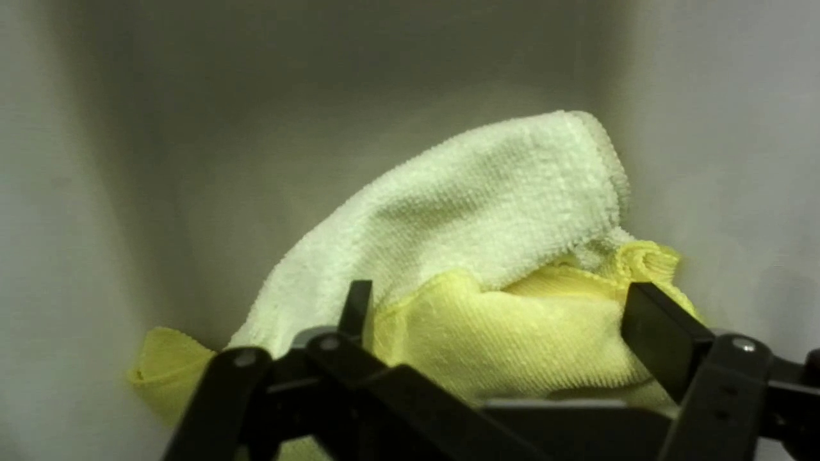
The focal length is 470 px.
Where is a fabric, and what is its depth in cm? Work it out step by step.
Position in the image: (510, 196)
Edges: (271, 272), (624, 172)
Apparent span = sqrt((624 - 271)^2 + (272 - 172)^2) = 367 px
Physical span ≈ 13.6 cm
Depth = focal length * physical span / apparent span = 470 * 13.6 / 367 = 17.4 cm
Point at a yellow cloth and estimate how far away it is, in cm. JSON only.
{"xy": [519, 341], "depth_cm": 15.8}
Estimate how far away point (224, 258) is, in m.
0.22
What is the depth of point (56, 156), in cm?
18.4
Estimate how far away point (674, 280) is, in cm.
17.1
